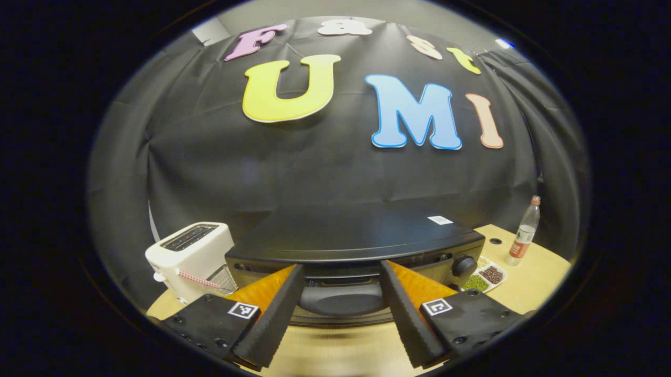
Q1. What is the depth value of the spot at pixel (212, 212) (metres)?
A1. 0.48 meters

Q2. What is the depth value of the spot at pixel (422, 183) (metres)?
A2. 0.49 meters

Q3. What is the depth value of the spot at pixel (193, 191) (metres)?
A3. 0.46 meters

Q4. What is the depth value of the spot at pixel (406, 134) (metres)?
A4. 0.48 meters

